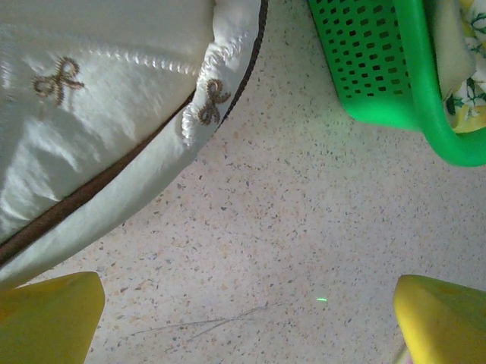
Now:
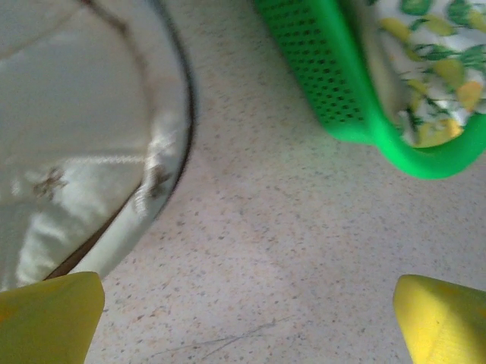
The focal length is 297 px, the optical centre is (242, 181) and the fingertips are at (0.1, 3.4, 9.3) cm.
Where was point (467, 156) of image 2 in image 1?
out of view
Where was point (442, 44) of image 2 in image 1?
out of view
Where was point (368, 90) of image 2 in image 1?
[428, 56]
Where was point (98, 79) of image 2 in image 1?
out of view
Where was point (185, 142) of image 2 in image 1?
[249, 58]
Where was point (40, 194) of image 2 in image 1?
[44, 93]
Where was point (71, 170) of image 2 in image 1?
[94, 66]
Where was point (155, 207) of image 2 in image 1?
[203, 136]
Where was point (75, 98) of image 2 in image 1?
out of view
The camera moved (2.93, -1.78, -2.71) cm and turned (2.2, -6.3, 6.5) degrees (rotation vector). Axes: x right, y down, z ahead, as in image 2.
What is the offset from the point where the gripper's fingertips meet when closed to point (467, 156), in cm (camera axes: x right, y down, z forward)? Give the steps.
Same point in image 1: out of view, so can't triangulate
Estimated depth ≈ 20.5 cm
Right of the camera ≈ 15.7 cm
Down from the camera ≈ -1.8 cm
Offset = (right, down, depth) - fingertips = (15.7, -1.8, 20.5) - (0.1, 3.4, 9.3) = (15.6, -5.2, 11.2) cm
Between the fingers? no
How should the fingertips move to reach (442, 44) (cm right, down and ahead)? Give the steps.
Same point in image 1: out of view, so can't triangulate
Estimated depth ≈ 17.6 cm
Right of the camera ≈ 12.0 cm
Down from the camera ≈ -8.3 cm
Offset = (right, down, depth) - fingertips = (12.0, -8.3, 17.6) - (0.1, 3.4, 9.3) = (11.9, -11.7, 8.3) cm
Between the fingers? no
